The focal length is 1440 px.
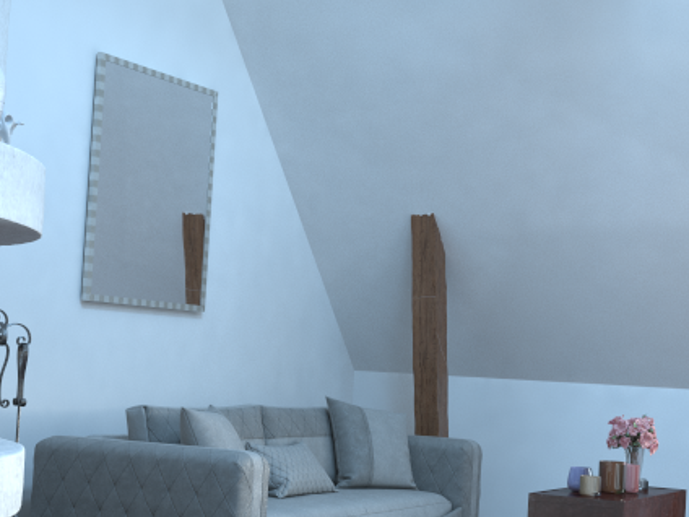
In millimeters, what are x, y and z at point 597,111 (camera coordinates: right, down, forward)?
(1295, -755, 7336)

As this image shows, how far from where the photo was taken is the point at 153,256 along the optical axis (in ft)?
24.3

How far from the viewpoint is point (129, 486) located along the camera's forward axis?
6084 mm

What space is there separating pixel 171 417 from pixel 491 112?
240 centimetres

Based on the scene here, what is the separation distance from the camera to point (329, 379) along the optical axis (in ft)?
29.5

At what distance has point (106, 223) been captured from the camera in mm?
7075

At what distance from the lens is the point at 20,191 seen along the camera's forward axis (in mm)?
4534

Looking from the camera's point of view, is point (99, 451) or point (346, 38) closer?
point (99, 451)

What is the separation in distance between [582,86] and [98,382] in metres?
2.82

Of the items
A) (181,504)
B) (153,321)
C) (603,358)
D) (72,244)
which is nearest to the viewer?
(181,504)

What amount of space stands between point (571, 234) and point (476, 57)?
115 cm

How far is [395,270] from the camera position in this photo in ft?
28.2

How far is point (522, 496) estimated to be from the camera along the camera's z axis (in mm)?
8620

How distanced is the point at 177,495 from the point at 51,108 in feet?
6.44

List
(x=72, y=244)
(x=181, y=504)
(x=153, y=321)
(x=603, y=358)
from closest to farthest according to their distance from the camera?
1. (x=181, y=504)
2. (x=72, y=244)
3. (x=153, y=321)
4. (x=603, y=358)

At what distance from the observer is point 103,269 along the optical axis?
7058 mm

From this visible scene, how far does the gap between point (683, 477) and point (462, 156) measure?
2251mm

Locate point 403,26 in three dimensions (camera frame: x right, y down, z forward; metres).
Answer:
(0.31, -1.20, 7.54)

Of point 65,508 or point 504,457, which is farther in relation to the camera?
point 504,457

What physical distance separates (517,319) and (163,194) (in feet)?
7.42

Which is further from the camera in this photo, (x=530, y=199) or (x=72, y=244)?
(x=530, y=199)

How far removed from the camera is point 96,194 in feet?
23.0

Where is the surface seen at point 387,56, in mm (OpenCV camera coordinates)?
(232, -1072, 7695)
